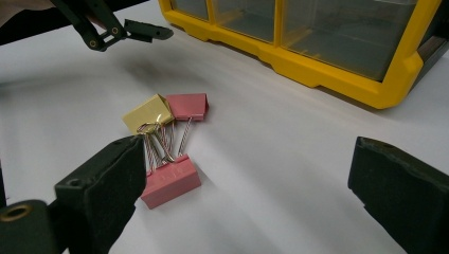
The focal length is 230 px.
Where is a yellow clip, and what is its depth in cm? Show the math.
Location: (151, 112)
Edge pixels: (130, 129), (168, 104)
Apparent size = √((168 − 130)² + (129 − 104)²) = 45 px
True size ≈ 4.2 cm
Distance from the camera = focal length × true size / apparent size = 230 × 4.2 / 45 = 21.5 cm
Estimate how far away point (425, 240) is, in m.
0.064
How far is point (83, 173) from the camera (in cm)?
6.4
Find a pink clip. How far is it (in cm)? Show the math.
Location: (174, 180)
Edge pixels: (160, 167), (175, 197)
Apparent size = √((175 − 160)² + (197 − 167)²) = 34 px
True size ≈ 2.5 cm
Distance from the camera = focal length × true size / apparent size = 230 × 2.5 / 34 = 16.9 cm
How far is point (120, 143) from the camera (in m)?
0.081
